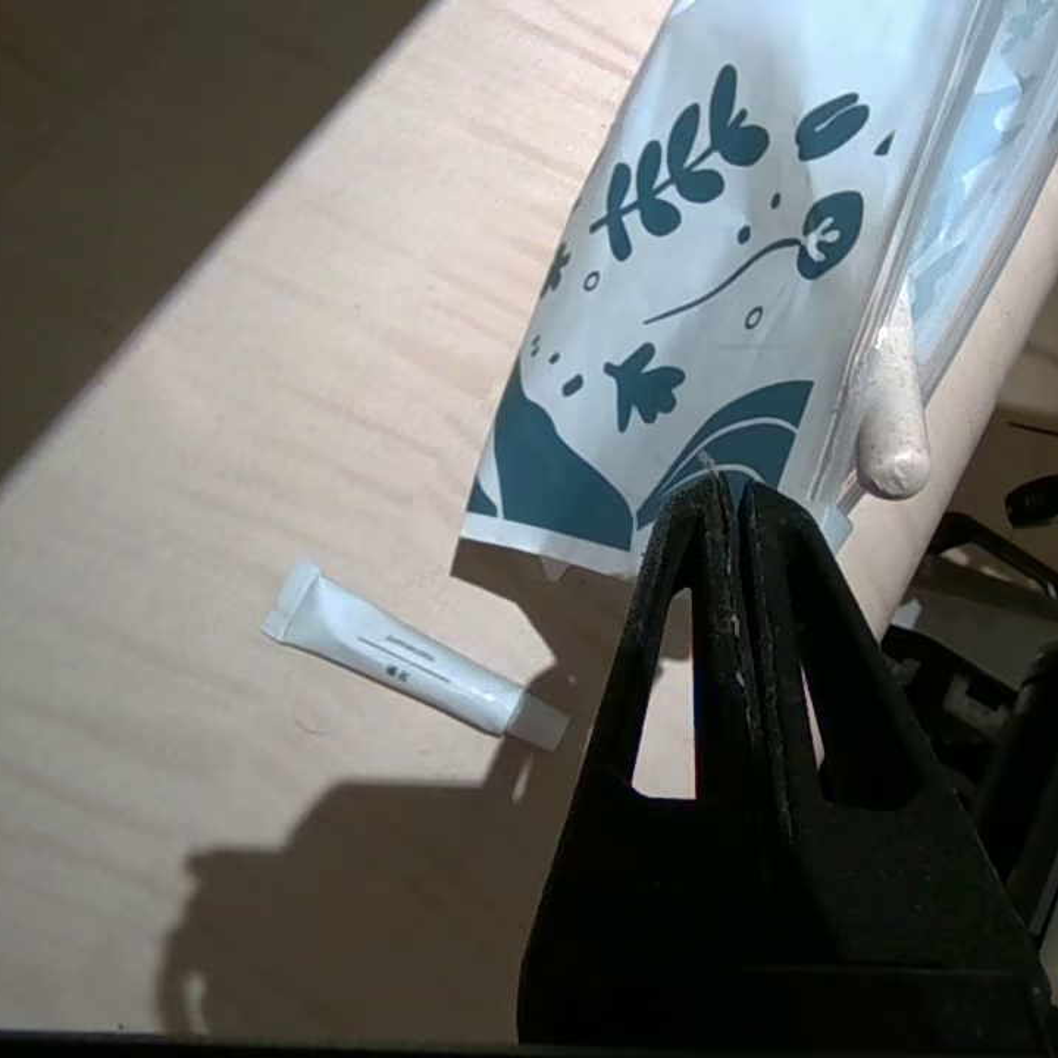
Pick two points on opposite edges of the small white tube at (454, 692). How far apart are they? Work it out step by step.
Real size ≈ 7.3 cm
Opposite edges: (279, 594), (553, 748)
Size in pixels = sqrt((553 - 279)^2 + (748 - 594)^2) = 314 px
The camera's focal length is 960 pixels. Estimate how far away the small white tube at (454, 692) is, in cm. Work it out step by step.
Depth = focal length * real size / size in pixels = 960 * 7.3 / 314 = 22.3 cm
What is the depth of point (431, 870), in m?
0.217
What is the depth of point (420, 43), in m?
0.269
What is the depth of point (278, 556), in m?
0.225
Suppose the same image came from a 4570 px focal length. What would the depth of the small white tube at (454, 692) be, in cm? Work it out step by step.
Depth = focal length * real size / size in pixels = 4570 * 7.3 / 314 = 106.2 cm
